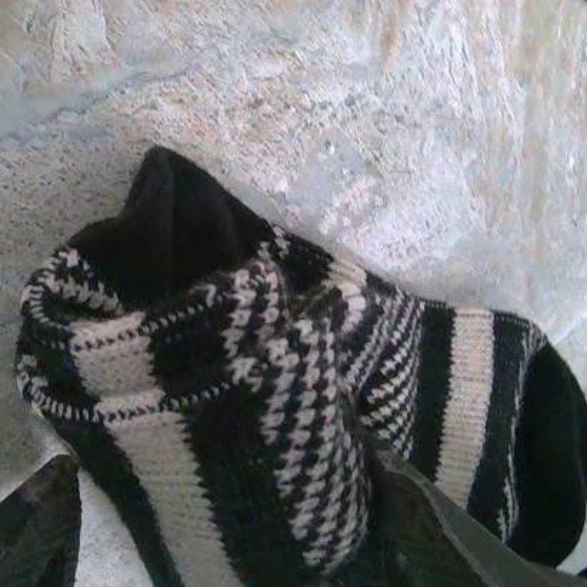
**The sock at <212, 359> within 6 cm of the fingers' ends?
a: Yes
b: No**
a

